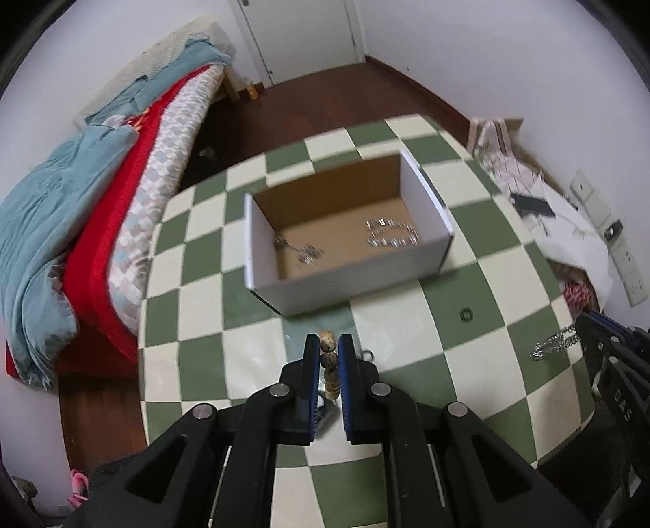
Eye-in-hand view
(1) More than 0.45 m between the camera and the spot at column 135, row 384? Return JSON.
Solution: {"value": true}
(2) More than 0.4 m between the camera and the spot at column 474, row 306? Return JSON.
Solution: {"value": false}
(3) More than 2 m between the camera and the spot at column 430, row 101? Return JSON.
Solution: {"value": false}
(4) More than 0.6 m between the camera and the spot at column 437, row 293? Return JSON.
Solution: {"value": false}
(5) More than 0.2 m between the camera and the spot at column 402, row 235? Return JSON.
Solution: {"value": true}
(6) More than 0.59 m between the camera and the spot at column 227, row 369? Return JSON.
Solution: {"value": false}
